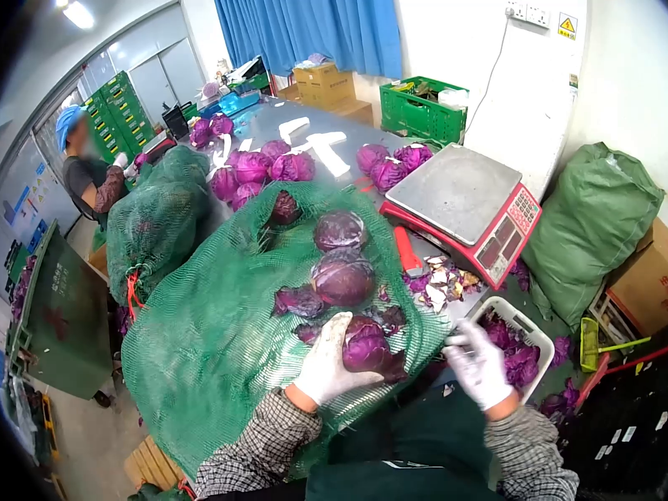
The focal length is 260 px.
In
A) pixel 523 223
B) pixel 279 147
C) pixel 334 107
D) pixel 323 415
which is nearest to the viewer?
pixel 323 415

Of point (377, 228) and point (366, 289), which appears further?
point (377, 228)

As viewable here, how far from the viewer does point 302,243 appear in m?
0.63

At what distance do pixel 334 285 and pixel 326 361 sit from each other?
0.15 meters

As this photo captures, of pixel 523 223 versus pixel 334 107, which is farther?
pixel 334 107

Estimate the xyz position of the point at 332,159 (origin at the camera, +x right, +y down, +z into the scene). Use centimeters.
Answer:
(-0.8, -30.7, 83.1)

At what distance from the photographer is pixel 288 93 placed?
237.1 cm

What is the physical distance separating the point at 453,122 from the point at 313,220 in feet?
3.21

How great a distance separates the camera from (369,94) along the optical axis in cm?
196.1

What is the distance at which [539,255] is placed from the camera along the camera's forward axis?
1012 mm

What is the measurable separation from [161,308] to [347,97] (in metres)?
2.23

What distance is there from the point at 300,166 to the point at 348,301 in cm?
42.1

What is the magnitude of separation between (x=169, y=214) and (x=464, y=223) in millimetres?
683

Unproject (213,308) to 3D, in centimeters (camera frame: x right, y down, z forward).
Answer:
(-25.8, 12.0, 49.0)

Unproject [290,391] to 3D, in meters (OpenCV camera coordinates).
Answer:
(-0.066, 0.201, 0.323)

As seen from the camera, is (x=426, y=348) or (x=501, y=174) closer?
(x=426, y=348)

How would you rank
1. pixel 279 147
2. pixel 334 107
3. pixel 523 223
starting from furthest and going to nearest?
pixel 334 107
pixel 279 147
pixel 523 223

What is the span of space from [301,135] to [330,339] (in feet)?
3.04

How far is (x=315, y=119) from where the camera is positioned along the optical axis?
45.19 inches

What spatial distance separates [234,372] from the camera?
17.54 inches

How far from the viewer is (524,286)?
1.19 meters

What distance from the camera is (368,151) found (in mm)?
689

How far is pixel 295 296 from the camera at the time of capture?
54.8 cm
